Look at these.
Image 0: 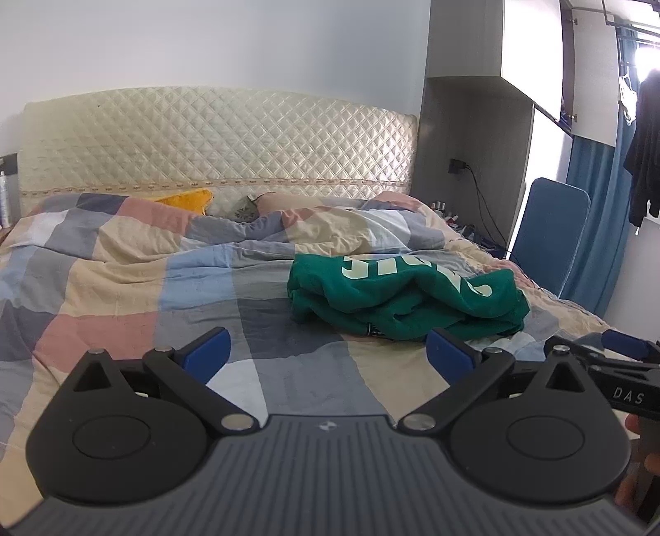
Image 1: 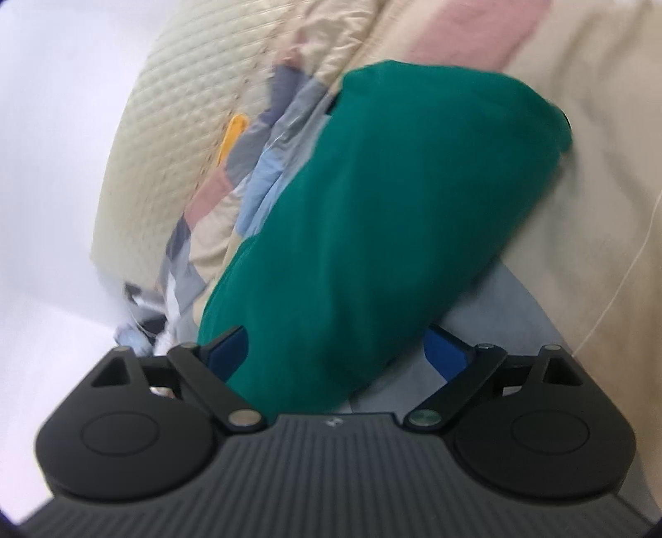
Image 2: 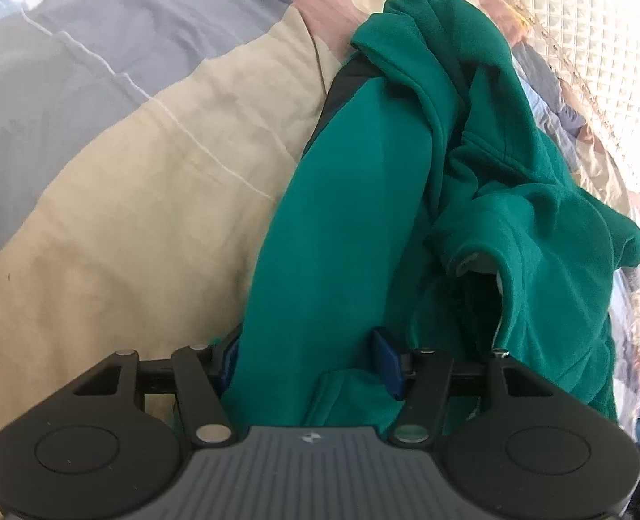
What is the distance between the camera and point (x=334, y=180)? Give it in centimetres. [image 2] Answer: 15.5
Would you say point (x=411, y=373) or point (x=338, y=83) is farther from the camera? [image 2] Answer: point (x=338, y=83)
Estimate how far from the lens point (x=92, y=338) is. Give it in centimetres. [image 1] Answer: 118.9
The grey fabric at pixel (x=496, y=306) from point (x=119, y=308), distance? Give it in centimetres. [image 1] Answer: 166.1
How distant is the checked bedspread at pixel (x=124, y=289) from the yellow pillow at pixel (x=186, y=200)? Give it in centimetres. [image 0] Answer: 48.8
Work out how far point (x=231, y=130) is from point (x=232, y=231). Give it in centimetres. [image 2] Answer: 7.0
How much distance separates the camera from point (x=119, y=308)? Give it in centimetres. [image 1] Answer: 127.3
